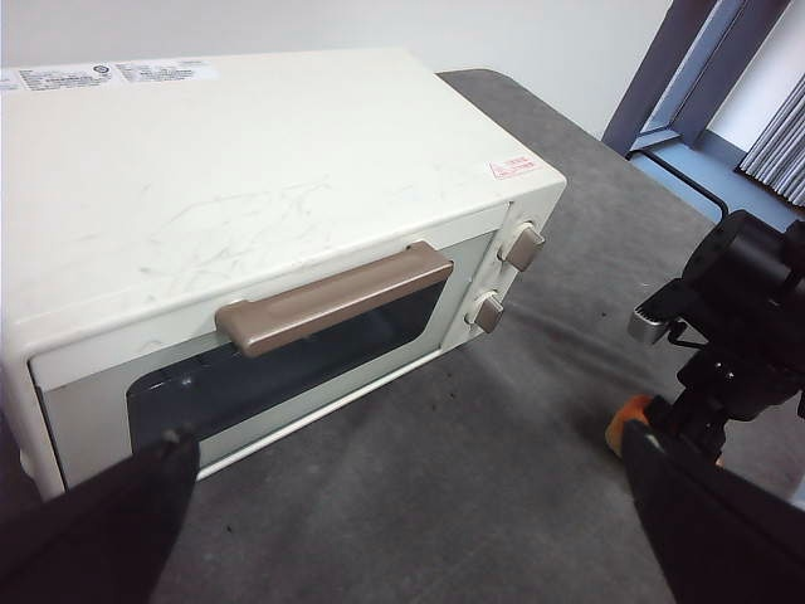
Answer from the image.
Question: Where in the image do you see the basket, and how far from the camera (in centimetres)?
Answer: not in this picture

Question: Find the oven. Give the pixel, then the depth in centimetres.
Answer: (253, 189), 31.4 cm

Question: Can you see the handle? Yes or no?
Answer: yes

